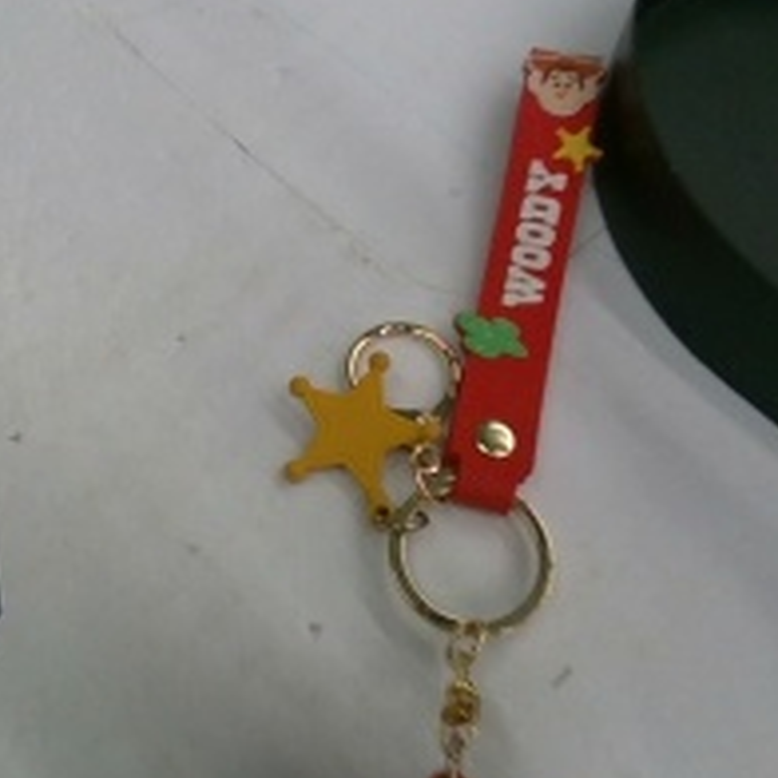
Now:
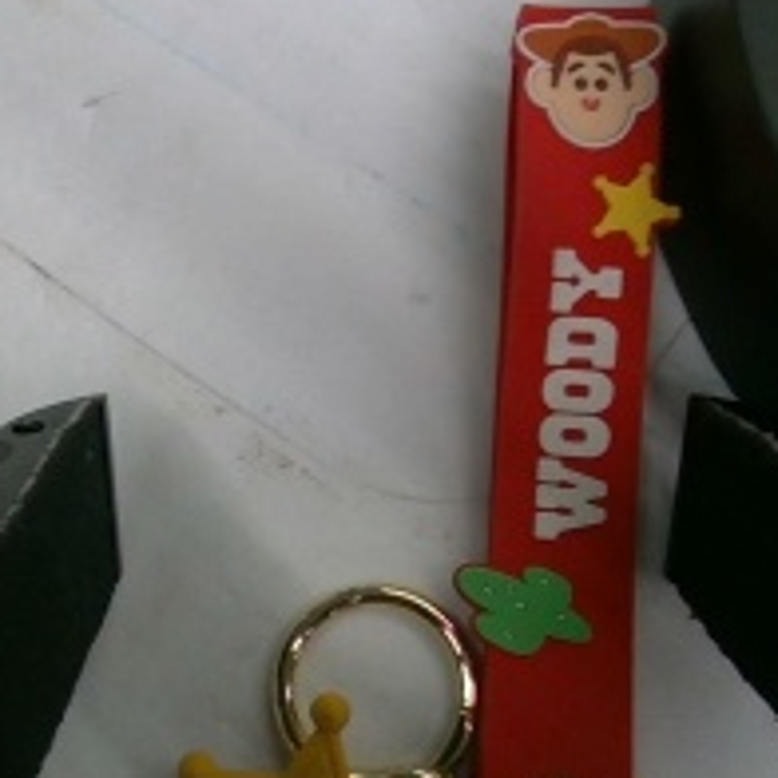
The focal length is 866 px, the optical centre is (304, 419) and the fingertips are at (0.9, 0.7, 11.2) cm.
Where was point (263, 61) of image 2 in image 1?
[382, 63]
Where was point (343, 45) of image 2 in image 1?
[428, 61]
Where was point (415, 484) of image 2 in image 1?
[438, 280]
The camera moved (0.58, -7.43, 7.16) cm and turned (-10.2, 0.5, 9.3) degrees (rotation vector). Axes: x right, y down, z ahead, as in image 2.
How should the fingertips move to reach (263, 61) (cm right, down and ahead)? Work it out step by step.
In image 1: (382, 63)
Lens distortion: small
Corrected for the turn = (382, 63) rotated by (10.2, -0.5, -9.3) degrees = (304, -141)
Disparity in y = -141 - 61 = -202 px
Pixels from centre = -141 - 419 = -560 px
Depth = (focal length · move down - pixels from centre · move ahead) / disparity = (866 · (-7.43) - (-560) · 7.16) / (-202) = (-6434.38 - (-4009.6)) / (-202) = -2424.78 / (-202) = 12.0 cm
Right of the camera = (x - centre x) · depth / focal length = (263 - 304) · 12.0 / 866 = -0.6 cm
Down from the camera = (y - centre y) · depth / focal length = (61 - 419) · 12.0 / 866 = -5.0 cm
Offset = (right, down, depth) - fingertips = (-0.6, -5.0, 12.0) - (0.9, 0.7, 11.2) = (-1.5, -5.7, 0.8) cm
Between the fingers? no
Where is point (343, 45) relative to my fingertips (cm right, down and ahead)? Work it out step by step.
In image 1: (428, 61)
Lens distortion: small
Corrected for the turn = (428, 61) rotated by (10.2, -0.5, -9.3) degrees = (354, -152)
Disparity in y = -152 - 45 = -197 px
Pixels from centre = -152 - 419 = -571 px
Depth = (focal length · move down - pixels from centre · move ahead) / disparity = (866 · (-7.43) - (-571) · 7.16) / (-197) = (-6434.38 - (-4088.36)) / (-197) = -2346.02 / (-197) = 11.9 cm
Right of the camera = (x - centre x) · depth / focal length = (343 - 304) · 11.9 / 866 = 0.5 cm
Down from the camera = (y - centre y) · depth / focal length = (45 - 419) · 11.9 / 866 = -5.1 cm
Offset = (right, down, depth) - fingertips = (0.5, -5.1, 11.9) - (0.9, 0.7, 11.2) = (-0.4, -5.8, 0.7) cm
Between the fingers? no
